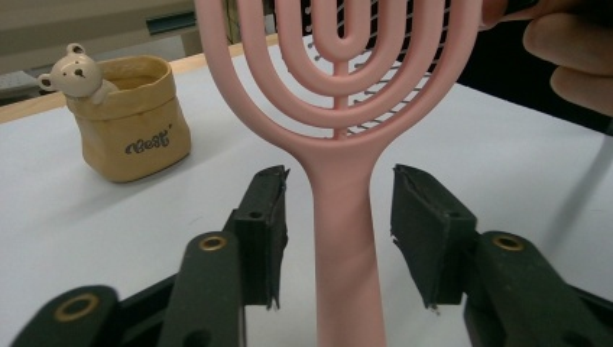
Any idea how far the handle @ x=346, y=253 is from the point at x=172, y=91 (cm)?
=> My estimate is 21.2 cm.
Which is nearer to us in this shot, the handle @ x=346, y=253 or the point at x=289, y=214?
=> the handle @ x=346, y=253
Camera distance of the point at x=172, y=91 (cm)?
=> 24.8 cm or so.
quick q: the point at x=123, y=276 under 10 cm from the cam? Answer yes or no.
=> No
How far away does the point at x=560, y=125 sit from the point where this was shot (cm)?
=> 33.8 cm or so.
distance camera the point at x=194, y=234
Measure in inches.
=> Close to 8.7 in.
